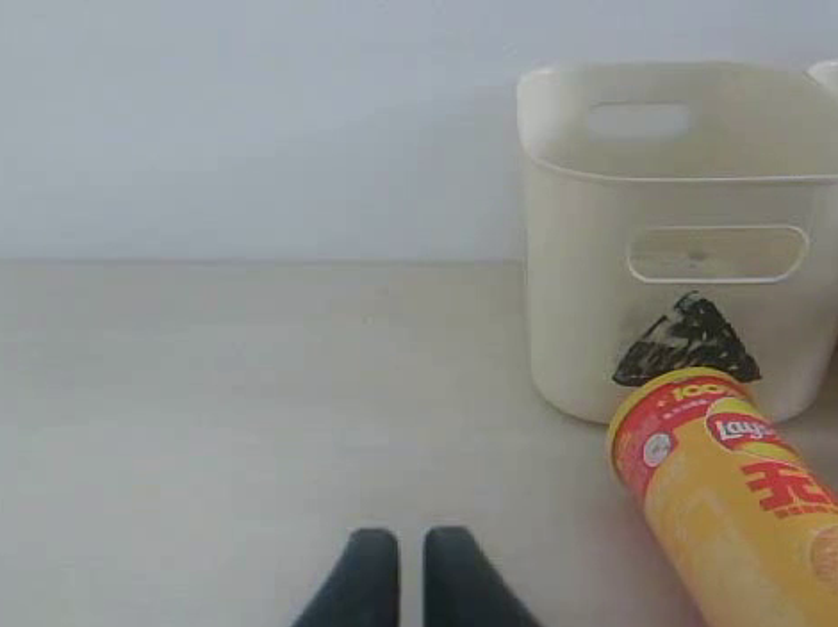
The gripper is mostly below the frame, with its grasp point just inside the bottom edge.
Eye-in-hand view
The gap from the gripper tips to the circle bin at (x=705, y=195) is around 12.3 in.
